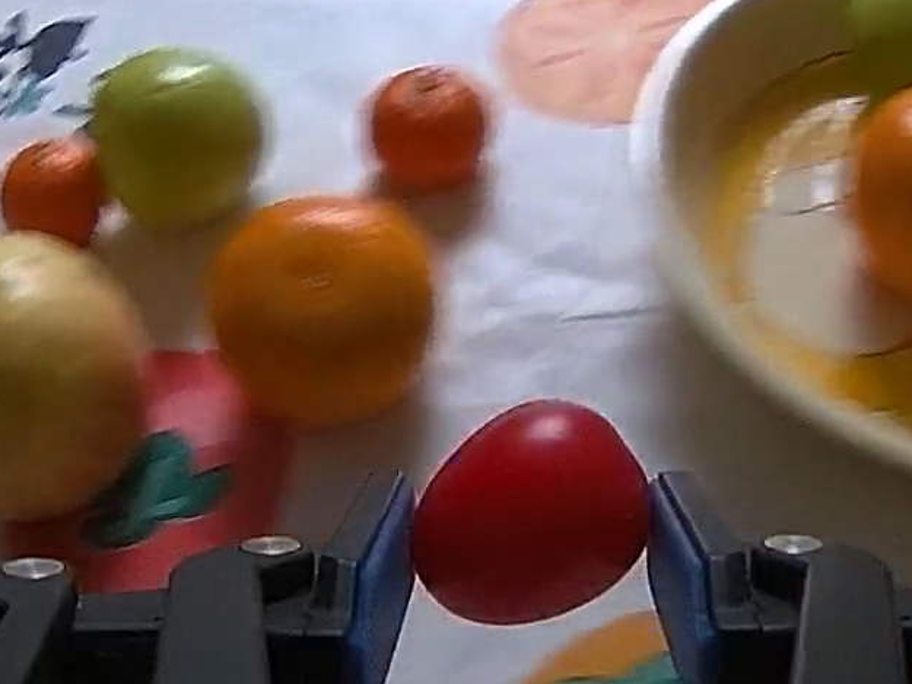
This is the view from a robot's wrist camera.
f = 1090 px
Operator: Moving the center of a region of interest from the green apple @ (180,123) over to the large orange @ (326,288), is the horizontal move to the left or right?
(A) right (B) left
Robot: A
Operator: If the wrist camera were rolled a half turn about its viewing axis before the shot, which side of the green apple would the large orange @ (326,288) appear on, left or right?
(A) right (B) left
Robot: B
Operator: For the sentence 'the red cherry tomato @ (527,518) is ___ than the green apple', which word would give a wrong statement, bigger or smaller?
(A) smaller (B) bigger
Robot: B
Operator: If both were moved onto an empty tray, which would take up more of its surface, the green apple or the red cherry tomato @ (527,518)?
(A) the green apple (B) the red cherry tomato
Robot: A
